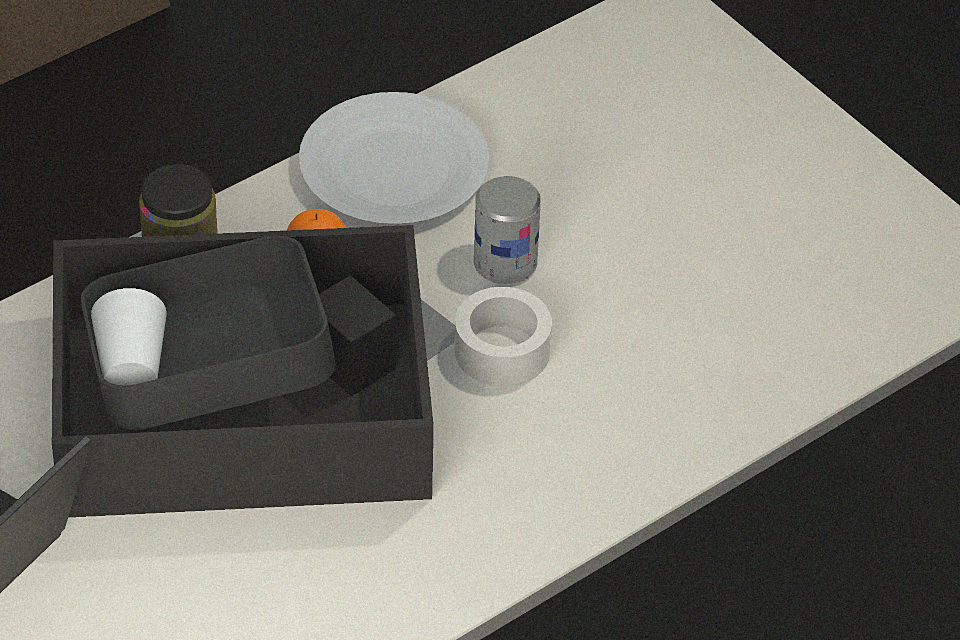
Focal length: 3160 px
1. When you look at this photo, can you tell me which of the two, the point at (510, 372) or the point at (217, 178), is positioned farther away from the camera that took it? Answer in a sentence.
The point at (217, 178) is the more distant one.
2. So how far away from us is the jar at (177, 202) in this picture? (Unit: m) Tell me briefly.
About 3.57 m from the camera.
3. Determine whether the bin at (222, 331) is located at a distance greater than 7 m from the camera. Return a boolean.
False
